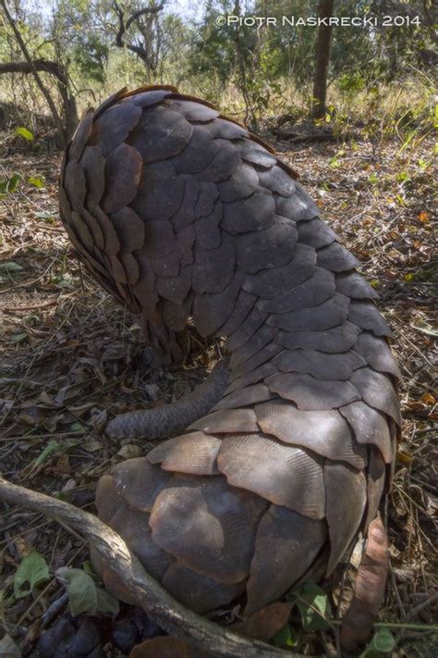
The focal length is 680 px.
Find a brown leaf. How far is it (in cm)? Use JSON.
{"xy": [367, 589], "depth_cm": 55.9}
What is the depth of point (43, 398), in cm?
83.0
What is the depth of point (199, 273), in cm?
72.6
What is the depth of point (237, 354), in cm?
70.2
